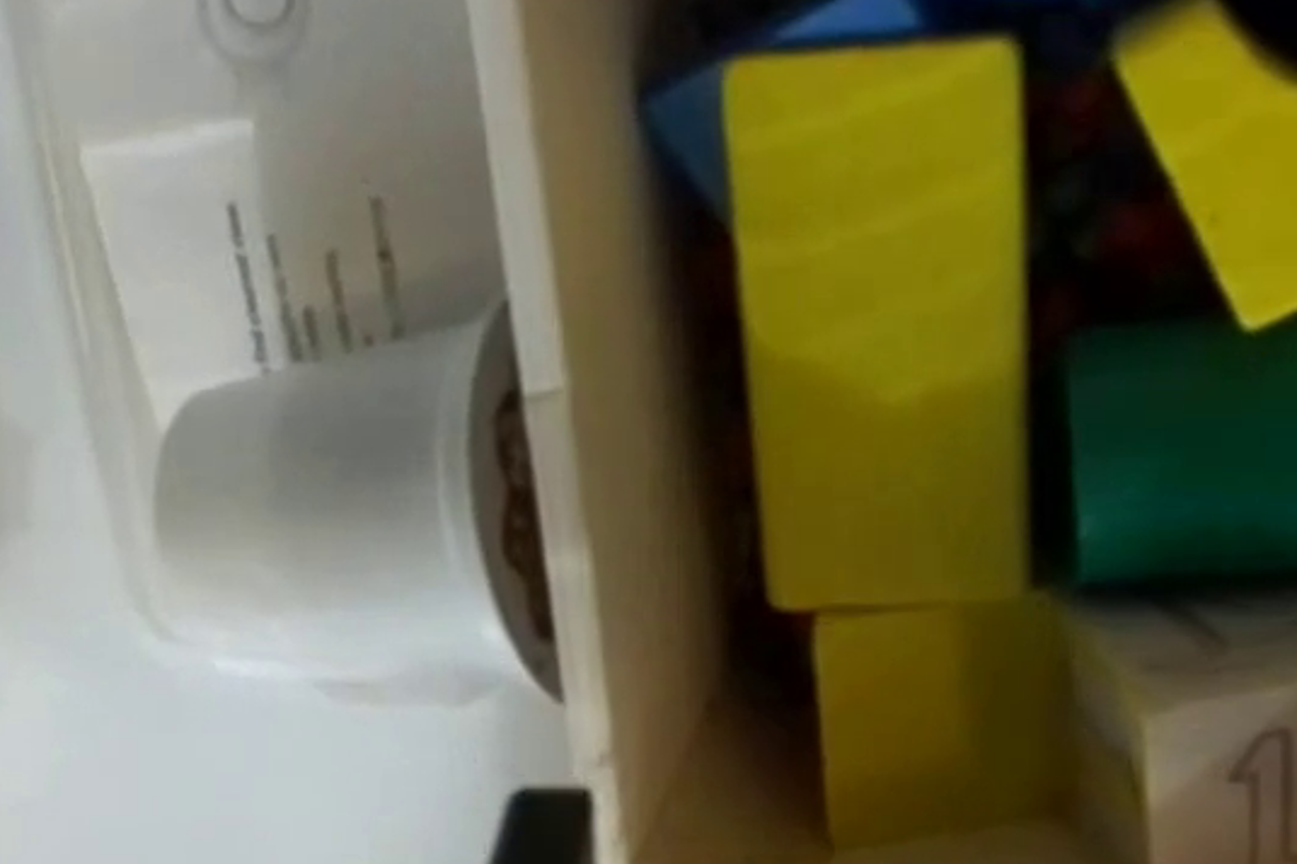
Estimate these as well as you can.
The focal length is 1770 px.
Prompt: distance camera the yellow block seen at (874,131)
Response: about 177 millimetres

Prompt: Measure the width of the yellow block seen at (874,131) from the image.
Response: about 29 millimetres

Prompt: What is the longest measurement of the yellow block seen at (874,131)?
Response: about 59 millimetres

